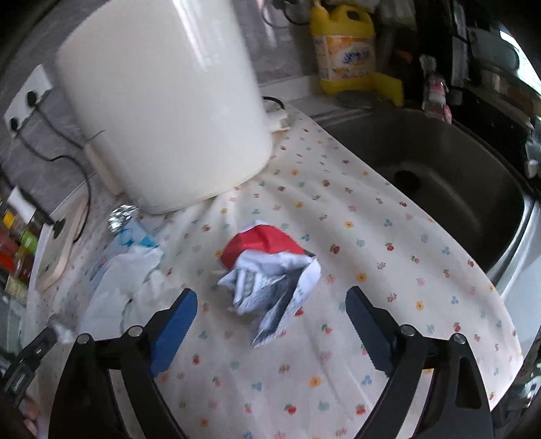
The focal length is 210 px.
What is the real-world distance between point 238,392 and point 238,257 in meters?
0.100

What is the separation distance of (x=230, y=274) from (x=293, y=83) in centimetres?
42.8

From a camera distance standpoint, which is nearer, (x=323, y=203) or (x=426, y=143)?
(x=323, y=203)

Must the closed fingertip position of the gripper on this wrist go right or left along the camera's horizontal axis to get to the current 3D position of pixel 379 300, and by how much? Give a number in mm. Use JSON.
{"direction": "right", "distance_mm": 75}

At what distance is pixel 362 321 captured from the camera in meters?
0.082

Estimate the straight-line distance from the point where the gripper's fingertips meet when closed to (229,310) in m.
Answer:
0.047

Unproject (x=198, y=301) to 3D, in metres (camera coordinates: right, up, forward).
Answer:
(-0.061, -0.059, 0.162)

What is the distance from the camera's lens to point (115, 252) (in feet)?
0.598

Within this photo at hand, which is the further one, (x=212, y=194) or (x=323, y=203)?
(x=212, y=194)

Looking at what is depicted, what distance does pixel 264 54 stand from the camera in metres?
0.305

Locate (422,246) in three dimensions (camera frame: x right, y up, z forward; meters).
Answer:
(0.124, -0.012, 0.136)

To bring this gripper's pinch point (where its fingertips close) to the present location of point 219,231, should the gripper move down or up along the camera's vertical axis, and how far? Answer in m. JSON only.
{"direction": "up", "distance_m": 0.036}

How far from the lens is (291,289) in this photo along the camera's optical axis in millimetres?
111

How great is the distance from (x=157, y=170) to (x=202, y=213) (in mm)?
68

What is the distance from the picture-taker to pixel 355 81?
0.323 meters

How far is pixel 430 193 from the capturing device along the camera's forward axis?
1.096 ft

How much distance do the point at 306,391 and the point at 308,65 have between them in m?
0.526

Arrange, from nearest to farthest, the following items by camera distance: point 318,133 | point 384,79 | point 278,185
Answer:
point 278,185 → point 318,133 → point 384,79

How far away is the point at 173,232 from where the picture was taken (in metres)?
0.213

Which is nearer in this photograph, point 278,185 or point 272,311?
point 272,311

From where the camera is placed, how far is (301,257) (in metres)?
0.120

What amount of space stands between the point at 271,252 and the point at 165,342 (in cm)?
6.9

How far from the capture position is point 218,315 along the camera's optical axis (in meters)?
0.151

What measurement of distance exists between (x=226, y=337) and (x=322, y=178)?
174 millimetres

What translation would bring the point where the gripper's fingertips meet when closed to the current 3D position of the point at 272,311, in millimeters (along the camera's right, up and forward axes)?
(0, -8, -19)

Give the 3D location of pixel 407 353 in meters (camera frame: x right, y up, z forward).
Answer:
(0.046, -0.041, 0.050)

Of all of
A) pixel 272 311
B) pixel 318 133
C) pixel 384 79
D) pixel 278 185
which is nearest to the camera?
pixel 272 311
